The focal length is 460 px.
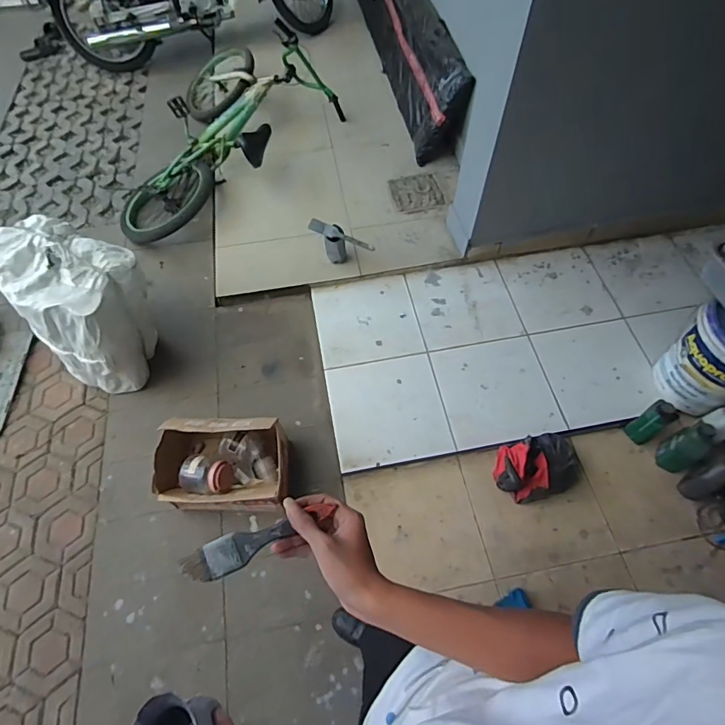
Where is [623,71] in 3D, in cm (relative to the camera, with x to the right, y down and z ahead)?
(93.1, -104.0, 163.8)

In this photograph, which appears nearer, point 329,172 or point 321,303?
point 321,303

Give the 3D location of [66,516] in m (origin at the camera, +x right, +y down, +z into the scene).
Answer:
(-1.026, 0.532, 1.589)

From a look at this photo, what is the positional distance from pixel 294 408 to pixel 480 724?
1464 mm

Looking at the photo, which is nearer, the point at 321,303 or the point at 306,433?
the point at 306,433

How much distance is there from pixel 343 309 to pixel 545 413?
2.917 ft

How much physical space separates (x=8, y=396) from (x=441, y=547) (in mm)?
1778

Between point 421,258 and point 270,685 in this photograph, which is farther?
point 421,258

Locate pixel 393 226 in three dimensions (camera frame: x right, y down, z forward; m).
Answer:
(0.150, -0.649, 2.193)

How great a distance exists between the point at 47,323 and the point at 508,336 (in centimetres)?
161.7

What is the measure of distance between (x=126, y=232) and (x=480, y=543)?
6.804 ft

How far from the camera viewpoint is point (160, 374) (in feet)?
6.02

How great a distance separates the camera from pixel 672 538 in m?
1.47

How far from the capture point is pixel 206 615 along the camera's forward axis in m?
1.40

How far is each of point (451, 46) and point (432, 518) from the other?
2129 mm

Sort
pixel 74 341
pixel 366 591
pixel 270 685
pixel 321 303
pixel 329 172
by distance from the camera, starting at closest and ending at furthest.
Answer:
pixel 366 591
pixel 270 685
pixel 74 341
pixel 321 303
pixel 329 172

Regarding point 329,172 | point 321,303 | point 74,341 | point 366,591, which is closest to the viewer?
point 366,591

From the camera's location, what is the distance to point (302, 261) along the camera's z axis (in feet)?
6.78

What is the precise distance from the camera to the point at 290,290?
2.01 metres

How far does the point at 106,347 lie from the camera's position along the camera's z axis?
4.844ft

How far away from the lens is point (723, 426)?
1.48 m

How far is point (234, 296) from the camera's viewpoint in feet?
6.69

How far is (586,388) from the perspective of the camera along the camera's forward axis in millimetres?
1721
